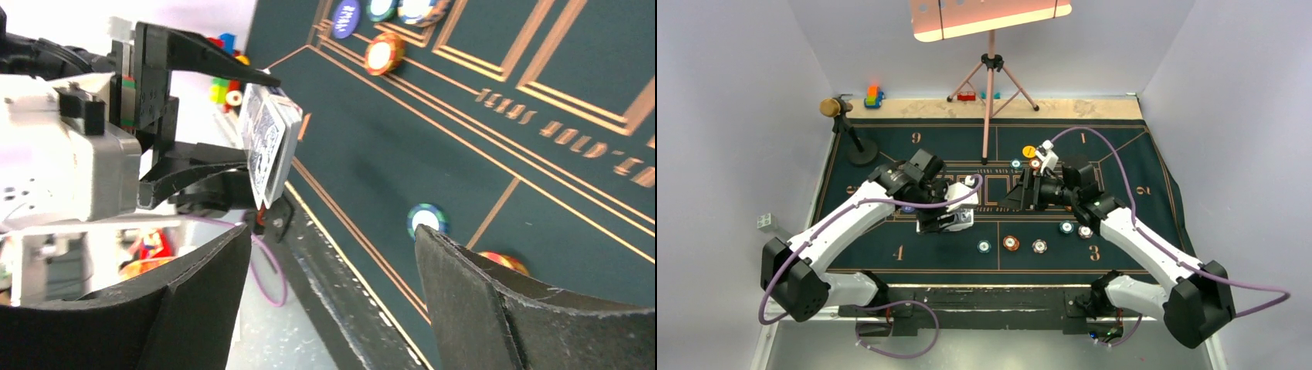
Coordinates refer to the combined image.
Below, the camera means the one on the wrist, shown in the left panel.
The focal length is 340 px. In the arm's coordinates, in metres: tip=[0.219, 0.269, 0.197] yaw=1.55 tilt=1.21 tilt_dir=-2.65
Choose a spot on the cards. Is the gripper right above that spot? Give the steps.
Cards: at (266, 147)
Going straight down, the gripper lands at: (515, 242)
Error right in the picture ≈ -0.085 m
Error up in the picture ≈ 0.065 m
Picture right, in the arm's axes = (cos(yaw), sin(yaw)) = (cos(1.55), sin(1.55)) = (0.021, 1.000)
Picture up, in the arm's axes = (-sin(yaw), cos(yaw)) = (-1.000, 0.021)
Move = error right · picture right + error up · picture up = -0.085 · (0.021, 1.000) + 0.065 · (-1.000, 0.021) = (-0.067, -0.084) m
Target = tip + move = (0.219, 0.269) + (-0.067, -0.084) = (0.152, 0.185) m
Distance to move = √((-0.067)² + (-0.084)²) = 0.107 m
Lined up (within 0.02 m)? 0.107 ≥ 0.02, so no
